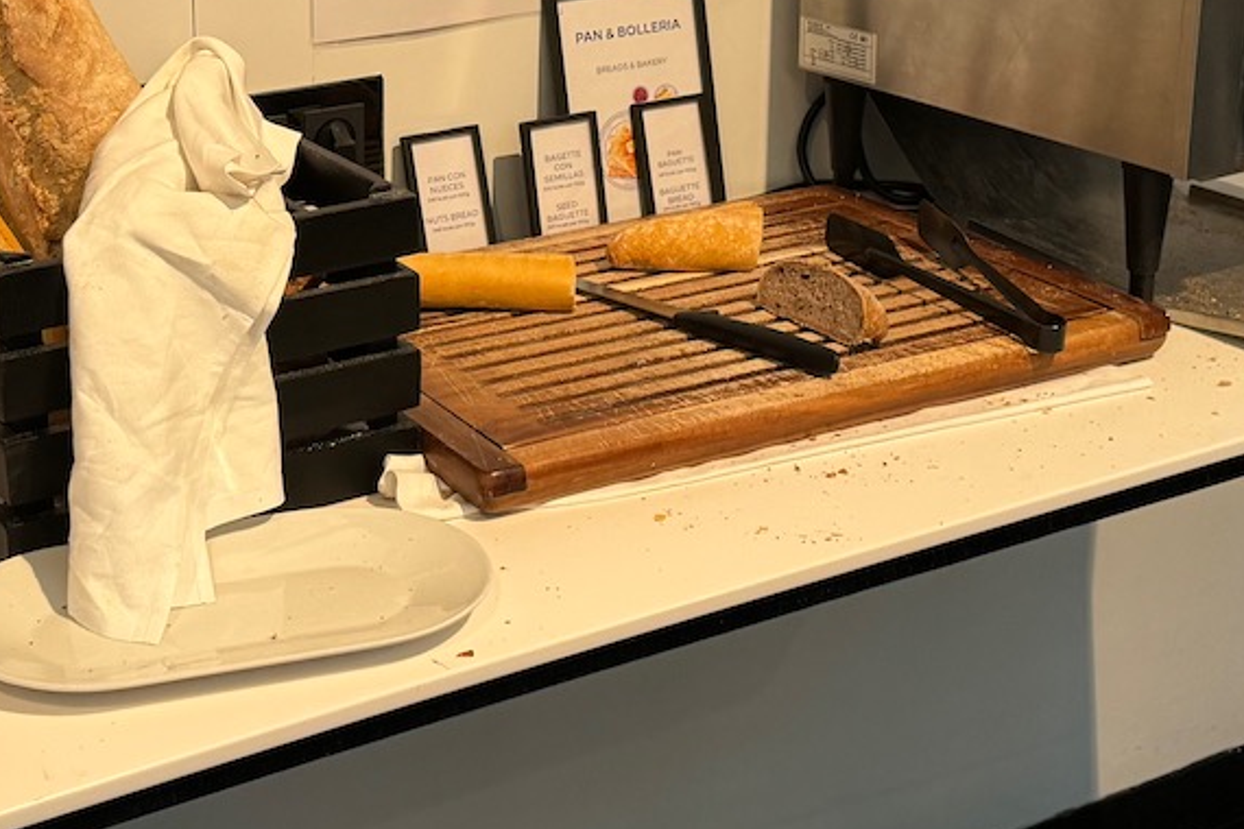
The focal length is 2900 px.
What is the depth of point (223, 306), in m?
1.395
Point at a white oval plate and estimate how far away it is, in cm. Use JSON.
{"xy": [247, 616], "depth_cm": 139.8}
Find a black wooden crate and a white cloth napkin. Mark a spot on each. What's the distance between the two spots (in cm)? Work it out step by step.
Black wooden crate: pixel (12, 347), depth ≈ 139.9 cm
White cloth napkin: pixel (175, 339), depth ≈ 138.8 cm
Offset in the image plane ≈ 8.0 cm
Depth offset = 139.9 − 138.8 = 1.1 cm
Straight-line distance = √(offset in the image plane² + depth offset²) = √(8.0² + 1.1²) = 8.1 cm
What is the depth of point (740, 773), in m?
2.149
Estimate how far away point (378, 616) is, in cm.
139.3
